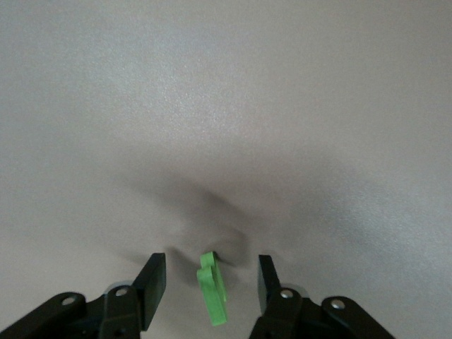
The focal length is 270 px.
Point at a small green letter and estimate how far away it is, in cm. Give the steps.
Position in the image: (212, 288)
Endpoints: (203, 254), (222, 323)
Size in the image = √((222 - 203)² + (323 - 254)²) = 72 px
Physical size ≈ 3.8 cm
Distance = focal length · physical size / size in the image = 270 · 3.8 / 72 = 14.2 cm
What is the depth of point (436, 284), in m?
0.170
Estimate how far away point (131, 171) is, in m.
0.163
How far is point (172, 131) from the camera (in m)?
0.161
